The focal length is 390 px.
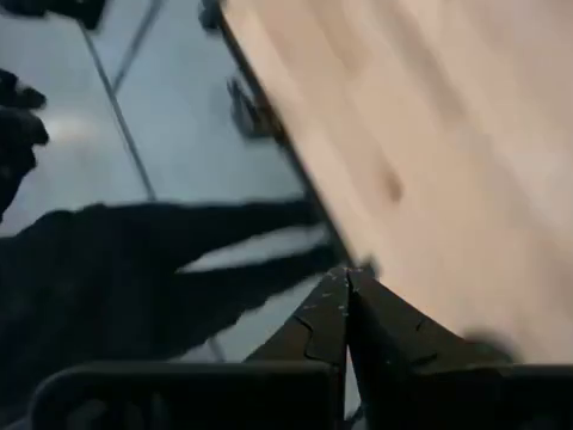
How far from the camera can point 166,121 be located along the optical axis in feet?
7.999

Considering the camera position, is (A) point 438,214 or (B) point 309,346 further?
(A) point 438,214

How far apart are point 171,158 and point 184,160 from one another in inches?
5.86

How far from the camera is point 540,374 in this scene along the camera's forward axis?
0.033 metres

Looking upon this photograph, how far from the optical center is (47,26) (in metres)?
3.160

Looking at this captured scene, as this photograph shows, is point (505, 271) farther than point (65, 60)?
No

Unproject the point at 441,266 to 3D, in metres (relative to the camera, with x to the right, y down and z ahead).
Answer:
(0.158, 0.053, 0.387)

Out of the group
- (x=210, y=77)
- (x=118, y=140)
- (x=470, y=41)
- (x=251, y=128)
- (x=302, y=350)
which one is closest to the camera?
(x=302, y=350)

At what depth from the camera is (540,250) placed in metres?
0.321

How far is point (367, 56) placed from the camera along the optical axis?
1.343ft

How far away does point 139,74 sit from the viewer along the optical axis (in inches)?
101.98

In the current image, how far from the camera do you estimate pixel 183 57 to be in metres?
2.232

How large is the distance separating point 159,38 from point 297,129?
7.370ft

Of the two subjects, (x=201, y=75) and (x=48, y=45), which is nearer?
(x=201, y=75)

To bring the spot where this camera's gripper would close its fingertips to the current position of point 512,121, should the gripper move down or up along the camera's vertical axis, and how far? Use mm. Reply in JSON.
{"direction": "up", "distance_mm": 100}

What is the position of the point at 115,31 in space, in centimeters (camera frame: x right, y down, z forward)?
(-117.7, -126.1, 272.0)

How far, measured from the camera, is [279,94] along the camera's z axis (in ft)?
1.670

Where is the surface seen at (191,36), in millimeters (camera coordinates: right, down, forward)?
(-519, -979, 2154)

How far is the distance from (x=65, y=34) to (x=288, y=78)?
10.783 ft

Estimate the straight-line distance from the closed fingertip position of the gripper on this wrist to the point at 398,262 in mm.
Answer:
334

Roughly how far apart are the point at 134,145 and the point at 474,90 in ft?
9.015

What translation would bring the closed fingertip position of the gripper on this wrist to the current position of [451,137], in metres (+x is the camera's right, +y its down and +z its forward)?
(0.141, -0.093, 0.253)

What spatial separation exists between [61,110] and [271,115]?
130.34 inches

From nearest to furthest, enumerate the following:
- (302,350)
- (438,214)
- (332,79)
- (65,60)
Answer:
(302,350) < (438,214) < (332,79) < (65,60)

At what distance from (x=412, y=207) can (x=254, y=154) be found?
5.196 ft

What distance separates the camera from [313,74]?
463mm

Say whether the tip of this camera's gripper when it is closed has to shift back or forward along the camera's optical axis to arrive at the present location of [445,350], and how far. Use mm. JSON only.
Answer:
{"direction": "back", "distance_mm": 49}
